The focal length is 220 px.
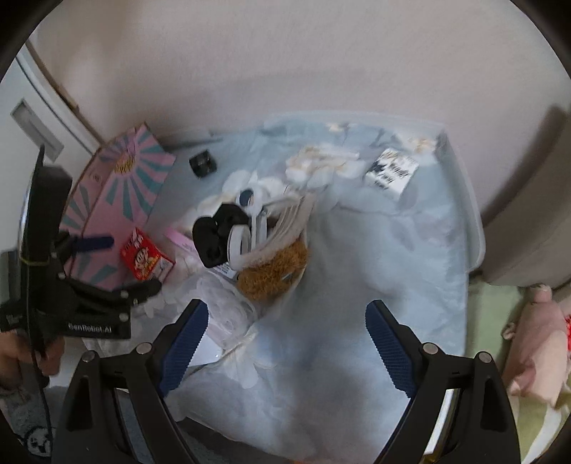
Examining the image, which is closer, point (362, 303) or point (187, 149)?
point (362, 303)

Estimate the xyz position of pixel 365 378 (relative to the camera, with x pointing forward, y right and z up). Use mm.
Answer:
(162, 72, -125)

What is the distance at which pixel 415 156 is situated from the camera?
0.867ft

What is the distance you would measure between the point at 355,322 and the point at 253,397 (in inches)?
4.81

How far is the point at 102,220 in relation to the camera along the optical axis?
0.730 feet

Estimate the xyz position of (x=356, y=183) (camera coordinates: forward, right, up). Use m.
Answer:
(0.271, 0.093, 0.076)

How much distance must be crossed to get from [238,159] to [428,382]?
1.156 ft

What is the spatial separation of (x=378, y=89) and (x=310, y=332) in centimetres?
29.8

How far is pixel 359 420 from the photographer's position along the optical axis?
0.457ft

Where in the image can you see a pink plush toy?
(535, 343)

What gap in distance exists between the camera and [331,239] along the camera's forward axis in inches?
9.74

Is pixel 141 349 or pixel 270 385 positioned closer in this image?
pixel 141 349

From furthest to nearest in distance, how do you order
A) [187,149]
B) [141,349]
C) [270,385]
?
[187,149], [270,385], [141,349]

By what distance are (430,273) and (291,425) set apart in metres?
0.206

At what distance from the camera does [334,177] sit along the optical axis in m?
0.282

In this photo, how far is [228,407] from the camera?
0.528ft

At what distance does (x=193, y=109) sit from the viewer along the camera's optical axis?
0.947 feet

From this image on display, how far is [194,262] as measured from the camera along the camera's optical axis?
0.248m
